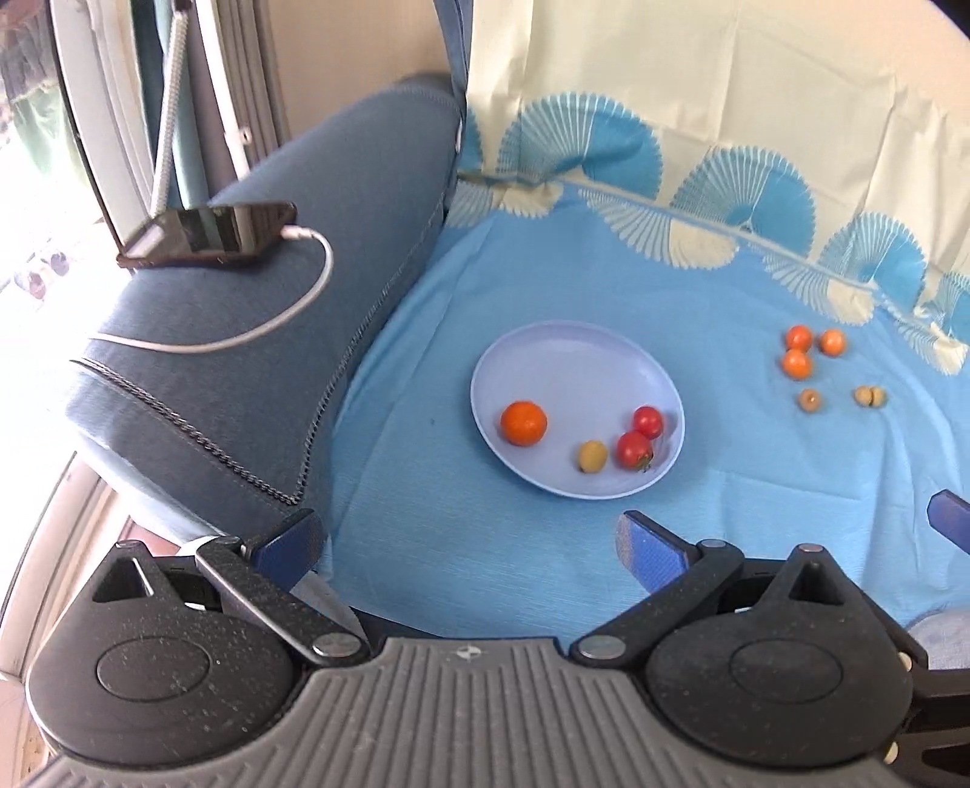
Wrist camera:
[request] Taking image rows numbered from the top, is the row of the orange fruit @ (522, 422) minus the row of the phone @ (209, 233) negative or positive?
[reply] Positive
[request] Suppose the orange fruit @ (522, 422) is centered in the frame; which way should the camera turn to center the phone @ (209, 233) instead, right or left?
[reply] Left
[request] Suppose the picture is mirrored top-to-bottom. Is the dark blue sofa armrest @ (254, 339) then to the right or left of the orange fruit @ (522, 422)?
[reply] Left
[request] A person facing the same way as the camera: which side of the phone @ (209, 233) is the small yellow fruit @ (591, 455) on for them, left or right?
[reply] Right
